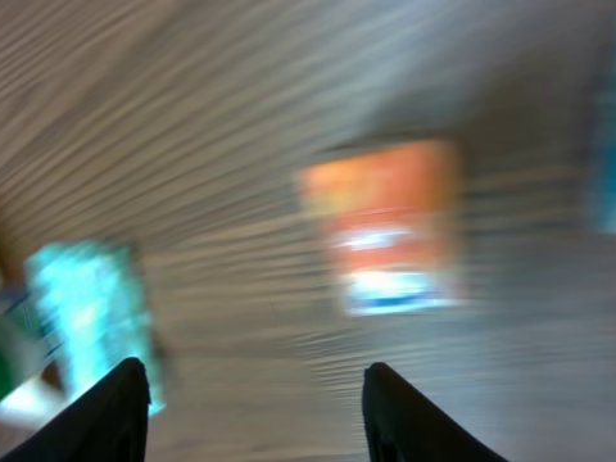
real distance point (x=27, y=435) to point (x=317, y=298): 41 cm
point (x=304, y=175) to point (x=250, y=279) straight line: 7 cm
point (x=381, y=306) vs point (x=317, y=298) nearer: point (x=381, y=306)
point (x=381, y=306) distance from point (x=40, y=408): 32 cm
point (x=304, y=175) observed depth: 21 cm
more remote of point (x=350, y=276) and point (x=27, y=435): point (x=27, y=435)
